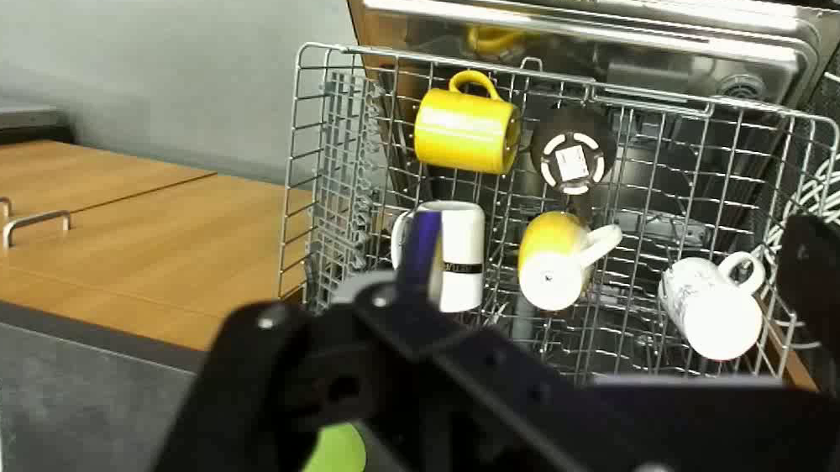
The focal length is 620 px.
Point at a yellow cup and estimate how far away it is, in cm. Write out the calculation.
Position in the image: (468, 126)
Opposite edges: (418, 112), (520, 127)
Size in the image = √((520 − 418)² + (127 − 112)²) = 103 px
True size ≈ 11.5 cm
Depth = focal length × true size ÷ size in the image = 620 × 11.5 ÷ 103 = 69.2 cm
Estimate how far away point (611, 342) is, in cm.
77.4
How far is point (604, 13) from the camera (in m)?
0.685
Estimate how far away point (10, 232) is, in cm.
86.8
